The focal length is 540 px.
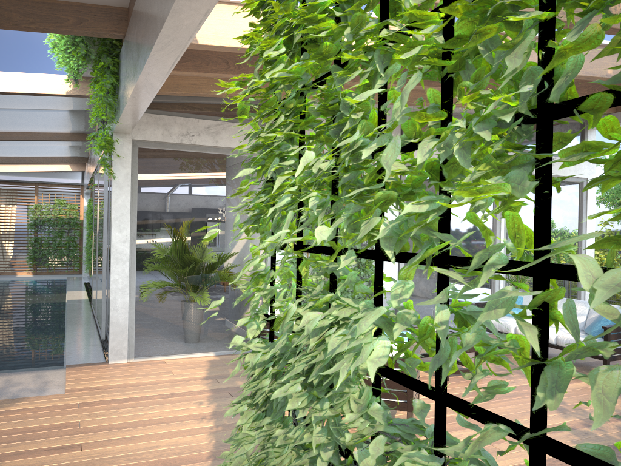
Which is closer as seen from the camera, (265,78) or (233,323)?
(265,78)

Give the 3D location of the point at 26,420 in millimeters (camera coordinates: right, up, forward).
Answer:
(-2328, -1538, 4406)

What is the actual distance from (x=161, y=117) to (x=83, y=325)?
13.9 ft

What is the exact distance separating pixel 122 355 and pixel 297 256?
5.57 metres

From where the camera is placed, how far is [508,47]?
671 millimetres

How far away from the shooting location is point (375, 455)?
0.91 meters

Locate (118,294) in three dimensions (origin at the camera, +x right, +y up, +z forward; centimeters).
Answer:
(-226, -73, 634)

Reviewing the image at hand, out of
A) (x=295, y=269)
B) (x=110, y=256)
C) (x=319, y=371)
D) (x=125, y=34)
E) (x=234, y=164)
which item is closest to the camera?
(x=319, y=371)

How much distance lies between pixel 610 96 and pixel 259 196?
3.31ft

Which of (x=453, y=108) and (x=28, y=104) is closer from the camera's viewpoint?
(x=453, y=108)

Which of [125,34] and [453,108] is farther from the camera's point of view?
[125,34]

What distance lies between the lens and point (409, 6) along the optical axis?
2.84 ft

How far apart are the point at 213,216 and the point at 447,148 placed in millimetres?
6211

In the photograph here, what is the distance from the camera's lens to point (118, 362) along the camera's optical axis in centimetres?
634

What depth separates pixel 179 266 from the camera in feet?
21.9

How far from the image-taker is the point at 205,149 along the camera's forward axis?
6763 mm

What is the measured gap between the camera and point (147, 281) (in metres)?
6.52

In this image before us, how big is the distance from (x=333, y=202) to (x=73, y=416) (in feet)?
13.8

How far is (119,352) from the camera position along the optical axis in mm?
6349

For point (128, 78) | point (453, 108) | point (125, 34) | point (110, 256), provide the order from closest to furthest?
point (453, 108)
point (128, 78)
point (125, 34)
point (110, 256)

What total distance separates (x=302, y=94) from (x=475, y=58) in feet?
2.12

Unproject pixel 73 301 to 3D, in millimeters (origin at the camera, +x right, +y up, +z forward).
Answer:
(-5150, -1497, 11696)

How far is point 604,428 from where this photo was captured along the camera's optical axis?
4.50 m
